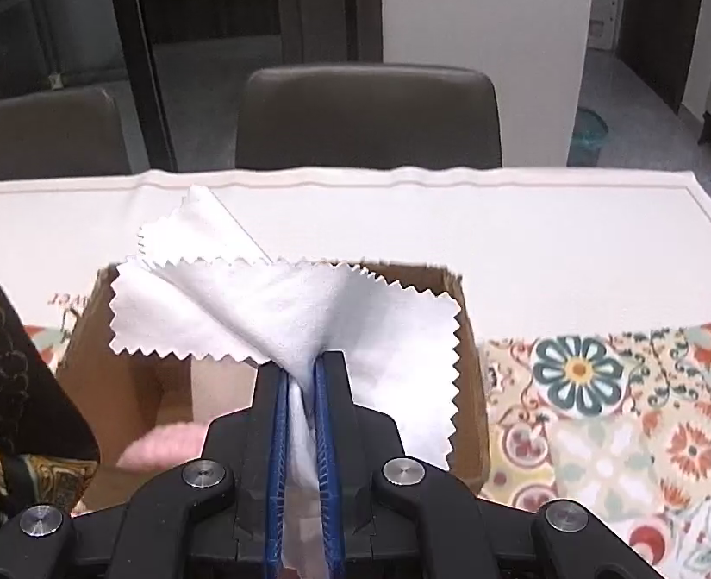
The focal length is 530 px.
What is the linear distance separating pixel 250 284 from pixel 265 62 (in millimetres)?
3184

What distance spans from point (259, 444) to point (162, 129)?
1772 millimetres

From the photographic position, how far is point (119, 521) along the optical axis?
0.071 metres

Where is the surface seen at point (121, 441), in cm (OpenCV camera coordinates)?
(-16.5, 11.4, 34.8)

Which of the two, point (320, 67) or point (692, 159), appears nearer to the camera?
point (320, 67)

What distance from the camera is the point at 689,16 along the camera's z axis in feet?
7.172

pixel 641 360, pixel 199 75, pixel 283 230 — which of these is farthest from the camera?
pixel 199 75

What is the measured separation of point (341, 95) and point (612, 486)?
1.929ft

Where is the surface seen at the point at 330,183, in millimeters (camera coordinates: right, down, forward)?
(-32, -138, 683)

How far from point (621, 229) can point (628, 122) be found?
7.441ft

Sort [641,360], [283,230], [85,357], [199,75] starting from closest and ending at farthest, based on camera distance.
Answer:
[85,357], [641,360], [283,230], [199,75]

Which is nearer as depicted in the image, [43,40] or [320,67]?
[320,67]

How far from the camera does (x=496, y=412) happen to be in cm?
43.5

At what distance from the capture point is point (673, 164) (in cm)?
213.3

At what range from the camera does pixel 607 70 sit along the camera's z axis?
116.44 inches

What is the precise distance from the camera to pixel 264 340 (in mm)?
118

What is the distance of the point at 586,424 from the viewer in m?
0.420

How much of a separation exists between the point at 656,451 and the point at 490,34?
1.254 metres

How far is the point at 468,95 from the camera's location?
0.696 meters

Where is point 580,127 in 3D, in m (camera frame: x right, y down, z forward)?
(0.837, -0.566, 1.761)

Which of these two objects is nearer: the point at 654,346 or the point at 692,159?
the point at 654,346

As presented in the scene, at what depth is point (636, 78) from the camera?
2888 mm

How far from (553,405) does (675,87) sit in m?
2.911
